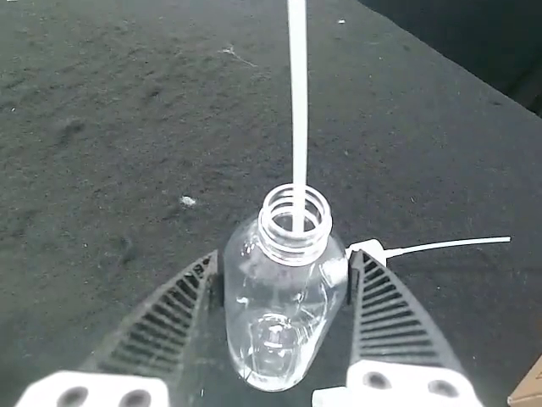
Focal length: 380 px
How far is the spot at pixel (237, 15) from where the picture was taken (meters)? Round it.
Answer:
Somewhere near 0.41 m.
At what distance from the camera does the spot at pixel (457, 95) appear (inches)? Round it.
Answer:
Roughly 15 in from the viewpoint.
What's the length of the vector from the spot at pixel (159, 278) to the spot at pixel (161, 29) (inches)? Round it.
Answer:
They're about 10 in apart.
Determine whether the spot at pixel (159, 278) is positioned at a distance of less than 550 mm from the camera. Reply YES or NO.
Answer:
YES
